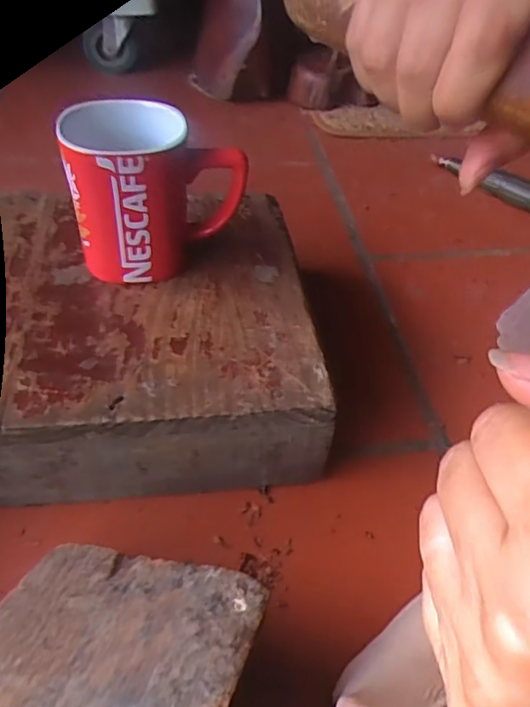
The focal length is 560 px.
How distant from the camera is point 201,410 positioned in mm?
298

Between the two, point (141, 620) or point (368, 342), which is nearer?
point (141, 620)

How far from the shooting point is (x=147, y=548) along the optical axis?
0.321m

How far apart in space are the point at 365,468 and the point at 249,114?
22.92 inches

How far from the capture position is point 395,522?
34.6 centimetres

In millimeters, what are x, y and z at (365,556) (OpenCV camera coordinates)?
(59, 120, 332)

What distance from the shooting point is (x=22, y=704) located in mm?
222

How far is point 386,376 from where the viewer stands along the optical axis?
434 millimetres

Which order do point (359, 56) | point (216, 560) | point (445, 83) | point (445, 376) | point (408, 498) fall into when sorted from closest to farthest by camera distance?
1. point (445, 83)
2. point (359, 56)
3. point (216, 560)
4. point (408, 498)
5. point (445, 376)

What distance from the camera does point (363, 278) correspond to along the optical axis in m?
0.525

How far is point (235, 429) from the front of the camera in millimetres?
308

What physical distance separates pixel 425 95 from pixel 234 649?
8.48 inches

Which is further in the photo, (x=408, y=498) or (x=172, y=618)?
(x=408, y=498)

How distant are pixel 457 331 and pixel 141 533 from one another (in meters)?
0.300

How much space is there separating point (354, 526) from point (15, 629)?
19.0cm

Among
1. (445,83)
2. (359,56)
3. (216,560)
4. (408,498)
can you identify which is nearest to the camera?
(445,83)

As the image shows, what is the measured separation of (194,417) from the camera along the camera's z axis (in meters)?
0.296

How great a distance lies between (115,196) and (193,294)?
0.079 metres

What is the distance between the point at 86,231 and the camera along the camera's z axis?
1.143 feet

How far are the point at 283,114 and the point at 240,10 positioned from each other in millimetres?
137

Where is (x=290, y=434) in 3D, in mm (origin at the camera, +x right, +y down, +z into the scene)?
(15, 46, 319)

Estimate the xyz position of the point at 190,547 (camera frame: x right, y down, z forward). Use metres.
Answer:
(-0.043, 0.112, 0.323)

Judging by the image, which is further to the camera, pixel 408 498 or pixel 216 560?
pixel 408 498
